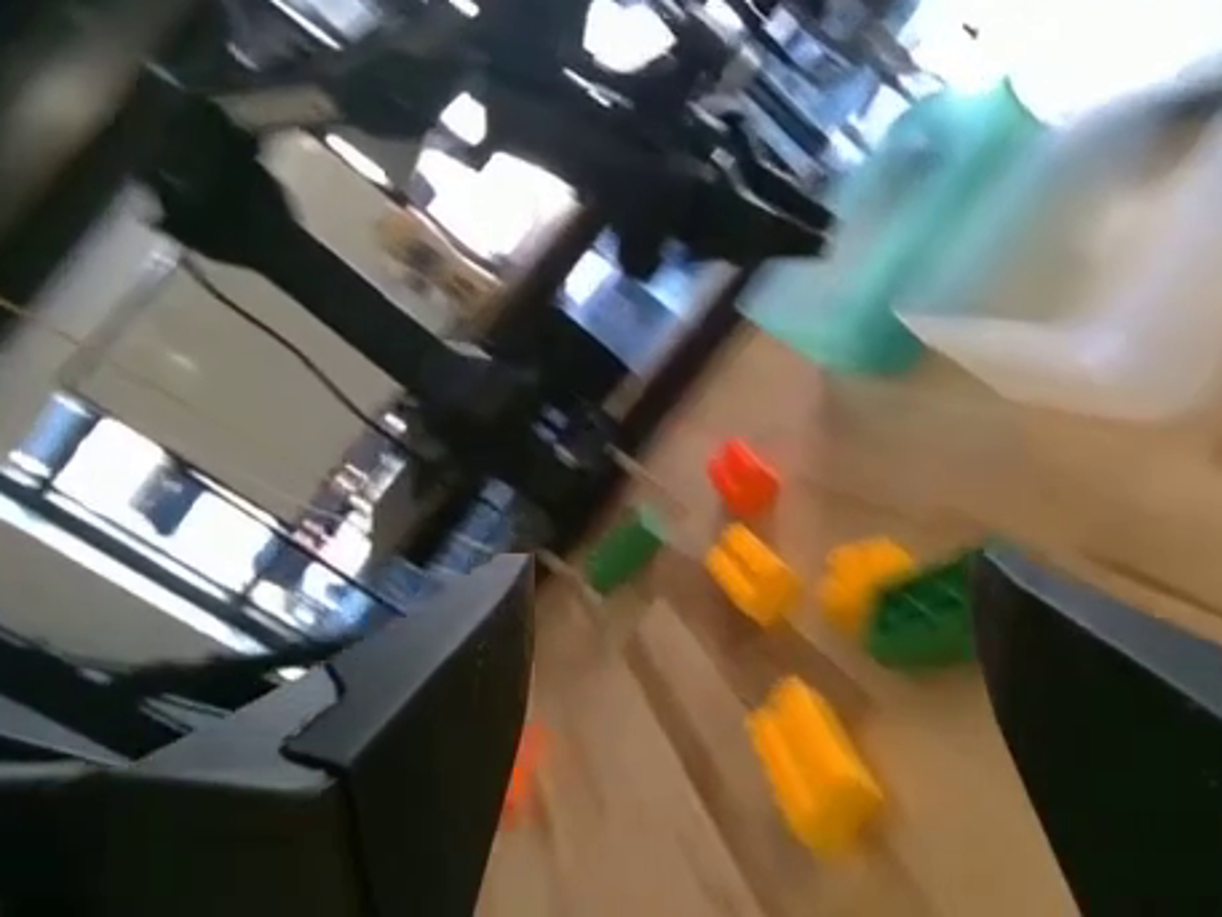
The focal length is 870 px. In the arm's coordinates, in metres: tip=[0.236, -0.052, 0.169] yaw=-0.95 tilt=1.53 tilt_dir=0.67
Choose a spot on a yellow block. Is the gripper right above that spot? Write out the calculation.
Yellow block: pixel (827, 787)
Spot straight below the gripper: below the image
Offset right in the image ~ -0.107 m
Offset up in the image ~ 0.141 m
Image right, in the arm's axes = (cos(yaw), sin(yaw)) = (cos(-0.95), sin(-0.95)) = (0.582, -0.813)
Image up, in the arm's axes = (-sin(yaw), cos(yaw)) = (0.813, 0.582)
Move = offset right * image right + offset up * image up = -0.107 * (0.582, -0.813) + 0.141 * (0.813, 0.582) = (0.052, 0.169) m
New position = tip + move = (0.236, -0.052) + (0.052, 0.169) = (0.288, 0.117) m
Distance to move = sqrt(0.052**2 + 0.169**2) = 0.177 m
Lined up (within 0.02 m)? 0.177 >= 0.02, so no
